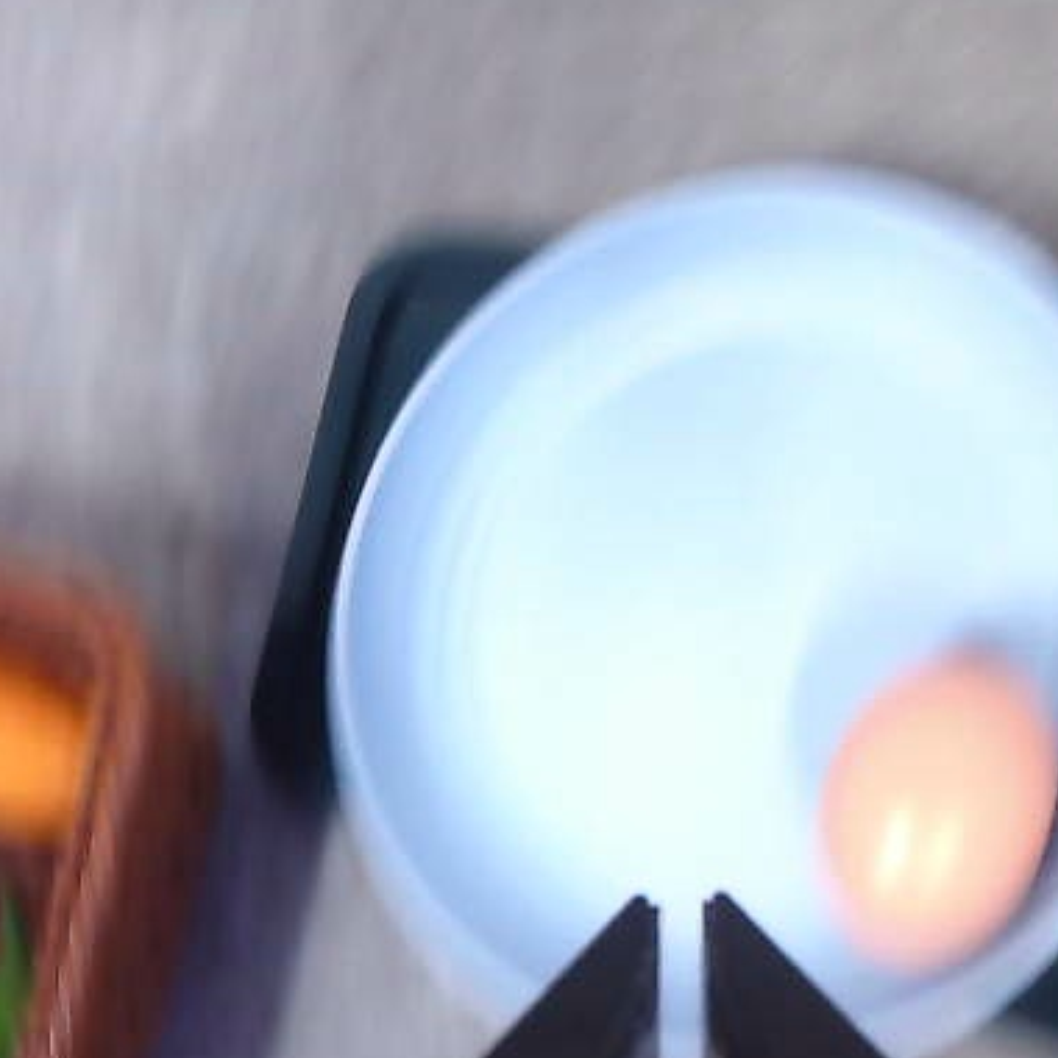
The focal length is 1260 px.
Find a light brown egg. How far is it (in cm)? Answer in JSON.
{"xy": [945, 772], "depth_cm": 23.0}
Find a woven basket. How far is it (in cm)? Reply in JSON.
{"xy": [109, 897], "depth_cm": 30.1}
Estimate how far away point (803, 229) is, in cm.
27.4
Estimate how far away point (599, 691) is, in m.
0.30
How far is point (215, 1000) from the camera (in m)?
0.35
